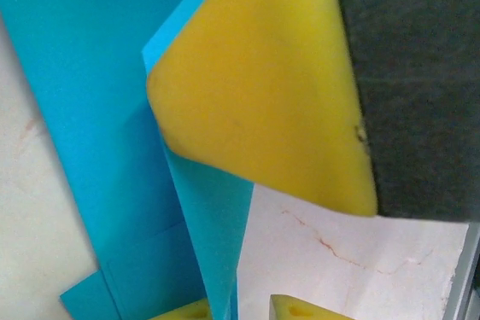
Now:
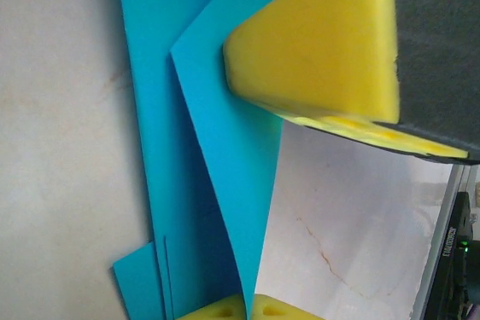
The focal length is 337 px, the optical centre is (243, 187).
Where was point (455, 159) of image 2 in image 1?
moved
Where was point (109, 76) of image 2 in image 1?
[24, 125]
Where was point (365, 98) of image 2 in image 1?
moved
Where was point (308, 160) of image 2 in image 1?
hidden
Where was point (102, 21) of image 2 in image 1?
[3, 72]
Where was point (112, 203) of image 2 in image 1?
[52, 246]
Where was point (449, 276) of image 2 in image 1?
out of view
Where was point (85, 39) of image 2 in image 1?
out of view
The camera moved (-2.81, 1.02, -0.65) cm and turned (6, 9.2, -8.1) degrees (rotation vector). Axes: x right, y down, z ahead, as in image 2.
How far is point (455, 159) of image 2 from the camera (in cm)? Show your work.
Same point in image 1: it moved, so can't triangulate
Estimated depth: about 9.0 cm
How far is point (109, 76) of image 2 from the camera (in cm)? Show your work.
Same point in image 1: (24, 125)
Lens distortion: small
Corrected for the turn = (24, 125) rotated by (-6, -9.2, 8.1) degrees = (-47, 118)
Shift in x = -47 - 109 = -156 px
Pixels from centre = -47 - 243 = -290 px
Depth = (focal length * move right - pixels from centre * move ahead) / shift = (337 * (-2.81) - (-290) * (-0.65)) / (-156) = (-946.97 - 188.5) / (-156) = -1135.47 / (-156) = 7.3 cm
